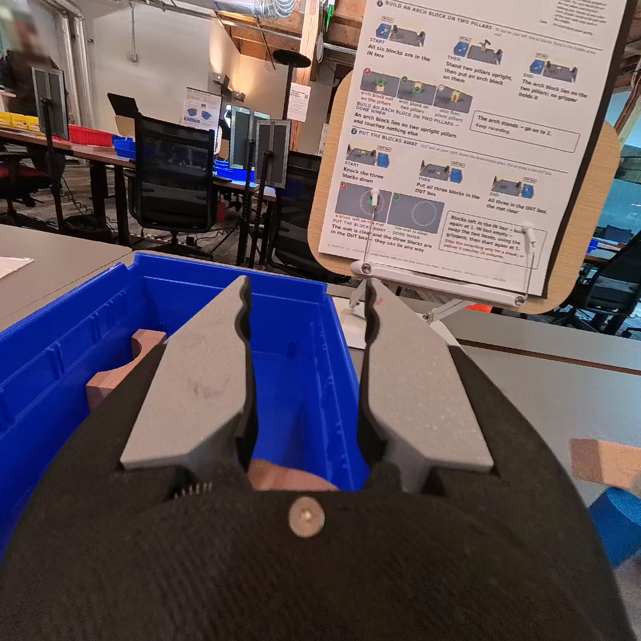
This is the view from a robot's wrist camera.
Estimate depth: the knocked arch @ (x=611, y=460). 21.9 cm.
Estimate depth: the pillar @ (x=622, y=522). 21.3 cm.
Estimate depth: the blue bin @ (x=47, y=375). 20.1 cm.
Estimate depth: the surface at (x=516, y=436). 7.0 cm.
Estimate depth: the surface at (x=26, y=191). 197.3 cm.
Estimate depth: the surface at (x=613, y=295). 259.0 cm.
